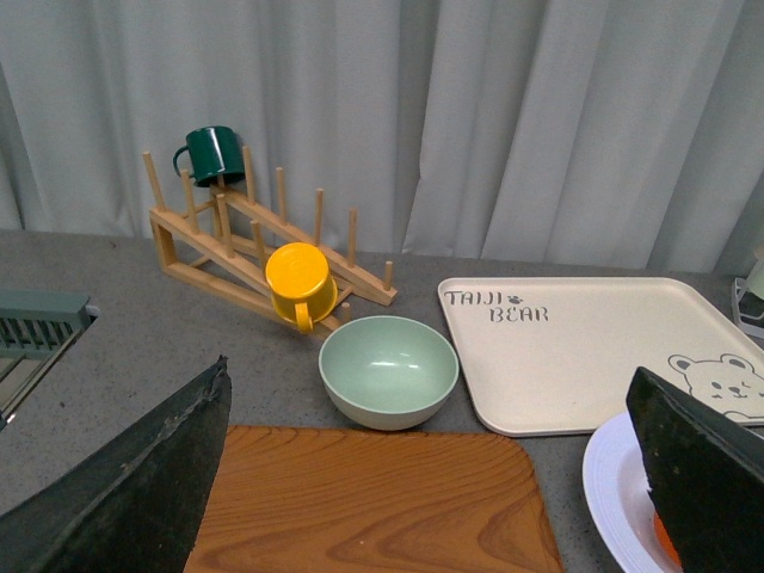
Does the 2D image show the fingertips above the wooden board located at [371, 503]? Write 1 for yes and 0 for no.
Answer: 1.
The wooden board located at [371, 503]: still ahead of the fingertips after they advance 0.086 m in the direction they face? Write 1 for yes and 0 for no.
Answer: 1
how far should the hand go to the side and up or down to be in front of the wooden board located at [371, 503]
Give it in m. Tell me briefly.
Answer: 0.018 m to the left and 0.269 m down.
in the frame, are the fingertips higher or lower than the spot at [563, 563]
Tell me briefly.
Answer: The fingertips are higher in the frame.
